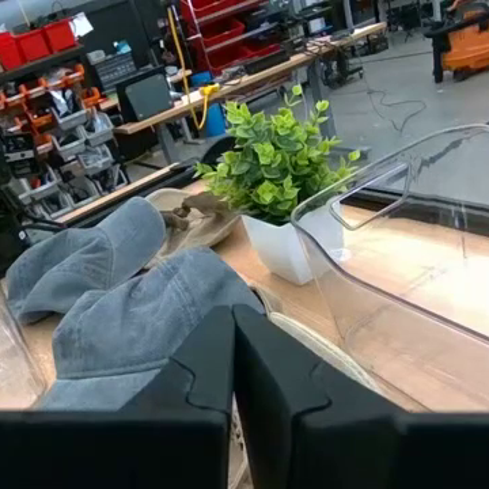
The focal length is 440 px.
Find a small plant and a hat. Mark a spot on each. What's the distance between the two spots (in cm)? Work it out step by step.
Small plant: pixel (273, 171), depth ≈ 34.6 cm
Hat: pixel (90, 258), depth ≈ 49.0 cm
Offset in the image plane ≈ 18.9 cm
Depth offset = 49.0 − 34.6 = 14.4 cm
Total distance = √(offset in the image plane² + depth offset²) = √(18.9² + 14.4²) = 23.8 cm
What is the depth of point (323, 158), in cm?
35.2
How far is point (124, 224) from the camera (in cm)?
53.4
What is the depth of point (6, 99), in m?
2.245
